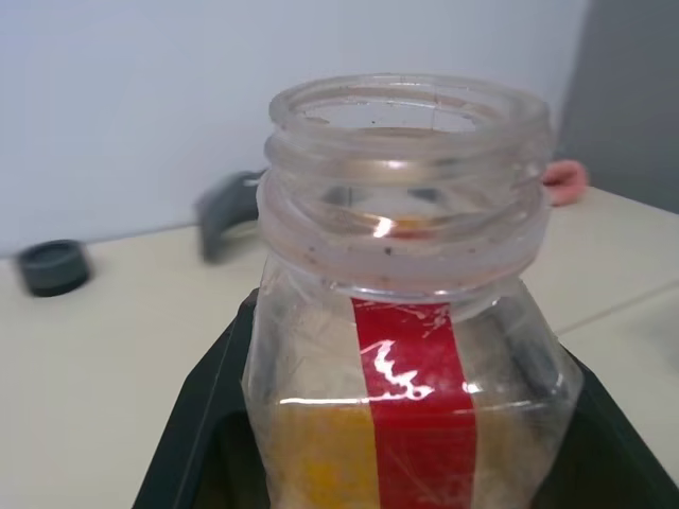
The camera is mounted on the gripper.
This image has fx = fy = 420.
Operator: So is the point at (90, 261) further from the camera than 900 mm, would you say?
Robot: No.
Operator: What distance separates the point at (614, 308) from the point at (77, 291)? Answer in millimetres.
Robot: 529 mm.
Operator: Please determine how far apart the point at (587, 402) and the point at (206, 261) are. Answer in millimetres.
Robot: 445 mm.
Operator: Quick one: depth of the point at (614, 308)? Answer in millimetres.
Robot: 393 mm.
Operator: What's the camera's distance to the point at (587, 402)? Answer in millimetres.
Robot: 64 mm.
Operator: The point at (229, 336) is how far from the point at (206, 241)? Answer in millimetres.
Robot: 417 mm.
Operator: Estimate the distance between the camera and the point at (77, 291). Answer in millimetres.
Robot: 427 mm.
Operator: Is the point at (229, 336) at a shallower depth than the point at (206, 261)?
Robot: Yes.
